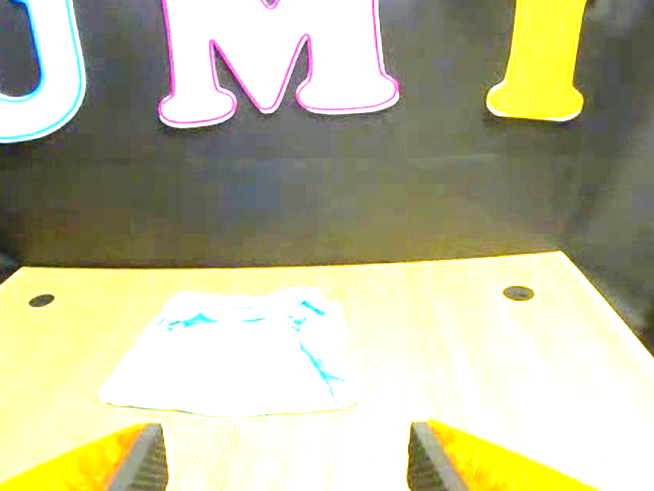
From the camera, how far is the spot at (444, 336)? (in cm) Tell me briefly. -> 66.9 cm.
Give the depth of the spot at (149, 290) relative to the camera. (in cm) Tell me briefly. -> 82.9 cm, roughly.
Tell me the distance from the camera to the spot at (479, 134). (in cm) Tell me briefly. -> Around 74.8 cm.
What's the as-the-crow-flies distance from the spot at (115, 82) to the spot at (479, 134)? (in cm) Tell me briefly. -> Just about 56.9 cm.
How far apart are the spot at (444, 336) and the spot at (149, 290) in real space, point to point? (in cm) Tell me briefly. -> 49.6 cm or so.
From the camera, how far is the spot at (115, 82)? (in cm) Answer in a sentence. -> It's roughly 66.6 cm from the lens.
